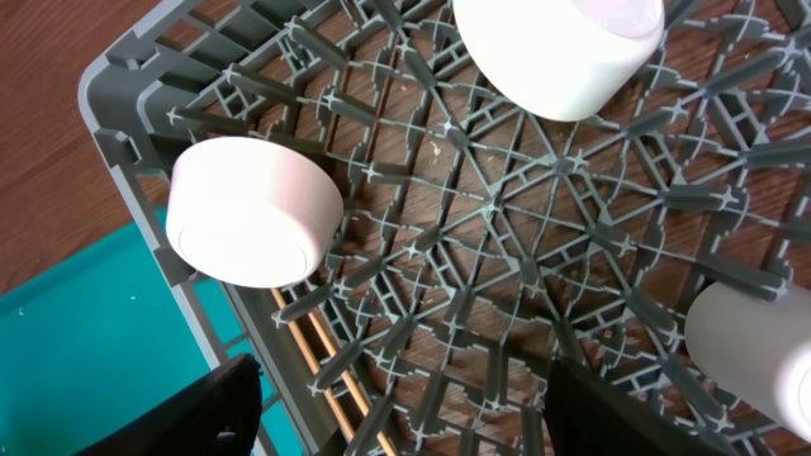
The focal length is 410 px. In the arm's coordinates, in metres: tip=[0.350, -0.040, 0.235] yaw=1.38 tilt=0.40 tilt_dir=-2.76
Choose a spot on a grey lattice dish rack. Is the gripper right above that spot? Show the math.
Grey lattice dish rack: at (508, 241)
Where the gripper would land: (471, 243)
Gap right in the picture ≈ 0.028 m
Gap up in the picture ≈ 0.003 m
Picture right, in the arm's axes = (cos(yaw), sin(yaw)) = (cos(1.38), sin(1.38)) = (0.190, 0.982)
Picture up, in the arm's axes = (-sin(yaw), cos(yaw)) = (-0.982, 0.190)
Move = gap right * picture right + gap up * picture up = 0.028 * (0.190, 0.982) + 0.003 * (-0.982, 0.190) = (0.002, 0.028) m
New position = tip + move = (0.350, -0.040) + (0.002, 0.028) = (0.352, -0.012) m
Length of the move = sqrt(0.002^2 + 0.028^2) = 0.028 m
Lined up (within 0.02 m)? 0.028 >= 0.02, so no
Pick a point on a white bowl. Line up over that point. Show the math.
White bowl: at (254, 208)
Where the gripper would land: (471, 243)
Gap right in the picture ≈ -0.117 m
Gap up in the picture ≈ 0.032 m
Picture right, in the arm's axes = (cos(yaw), sin(yaw)) = (cos(1.38), sin(1.38)) = (0.190, 0.982)
Picture up, in the arm's axes = (-sin(yaw), cos(yaw)) = (-0.982, 0.190)
Move = gap right * picture right + gap up * picture up = -0.117 * (0.190, 0.982) + 0.032 * (-0.982, 0.190) = (-0.054, -0.109) m
New position = tip + move = (0.350, -0.040) + (-0.054, -0.109) = (0.296, -0.149) m
Length of the move = sqrt((-0.054)^2 + (-0.109)^2) = 0.122 m
Lined up before moving (within 0.02 m)? 0.122 >= 0.02, so no
